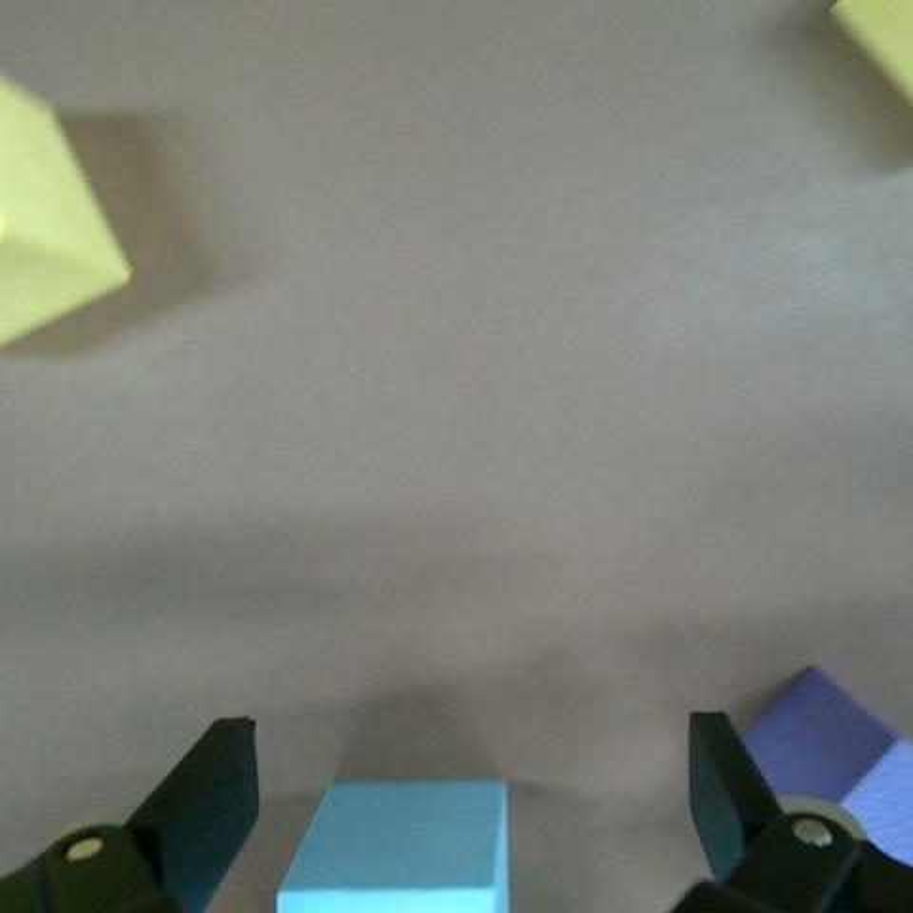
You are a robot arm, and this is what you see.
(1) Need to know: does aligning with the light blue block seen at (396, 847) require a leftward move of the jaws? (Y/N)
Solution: Y
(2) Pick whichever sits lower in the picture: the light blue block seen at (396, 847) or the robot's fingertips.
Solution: the light blue block seen at (396, 847)
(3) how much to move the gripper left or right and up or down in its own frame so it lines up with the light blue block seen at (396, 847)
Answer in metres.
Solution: left 0.025, down 0.059
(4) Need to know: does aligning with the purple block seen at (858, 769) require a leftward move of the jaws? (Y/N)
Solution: N
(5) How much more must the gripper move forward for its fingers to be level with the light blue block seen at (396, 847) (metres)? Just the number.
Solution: 0.044
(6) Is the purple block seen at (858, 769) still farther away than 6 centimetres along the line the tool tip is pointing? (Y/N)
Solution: N
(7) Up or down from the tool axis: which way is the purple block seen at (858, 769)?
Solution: down
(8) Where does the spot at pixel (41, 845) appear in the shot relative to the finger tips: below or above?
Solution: below
